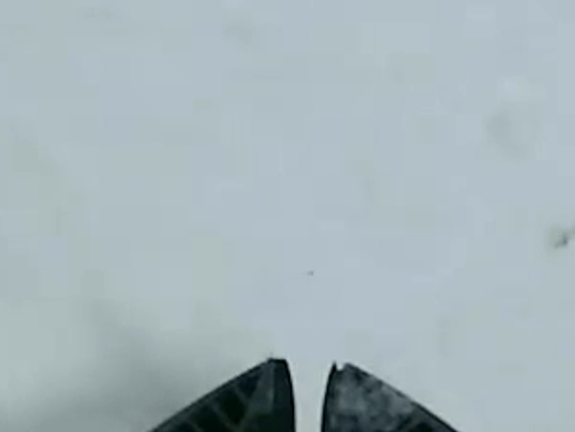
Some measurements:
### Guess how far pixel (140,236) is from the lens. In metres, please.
0.152 m

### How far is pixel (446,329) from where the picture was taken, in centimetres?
16.4 cm

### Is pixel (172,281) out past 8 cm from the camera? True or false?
True

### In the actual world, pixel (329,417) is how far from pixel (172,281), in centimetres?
4.6 cm

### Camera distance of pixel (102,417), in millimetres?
145 mm

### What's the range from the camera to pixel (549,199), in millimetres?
173 mm

